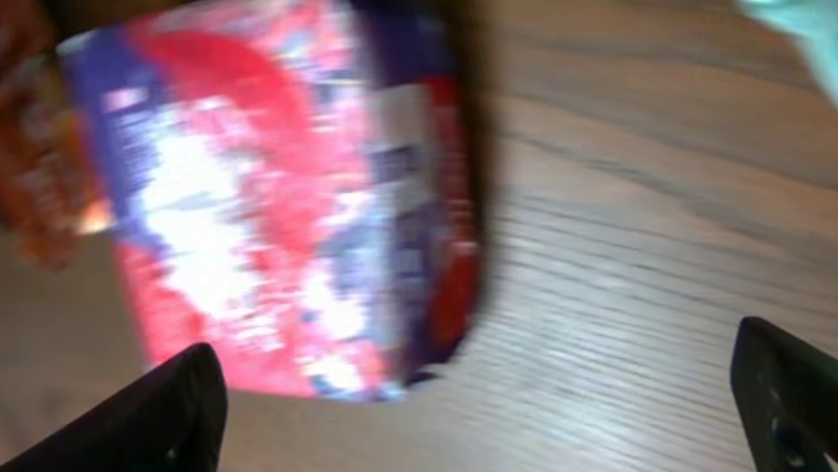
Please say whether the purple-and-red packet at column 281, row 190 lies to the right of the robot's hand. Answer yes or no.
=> No.
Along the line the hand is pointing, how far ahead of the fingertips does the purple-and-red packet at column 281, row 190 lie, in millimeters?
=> 71mm.
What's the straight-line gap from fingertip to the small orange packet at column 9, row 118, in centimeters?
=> 23.9cm.
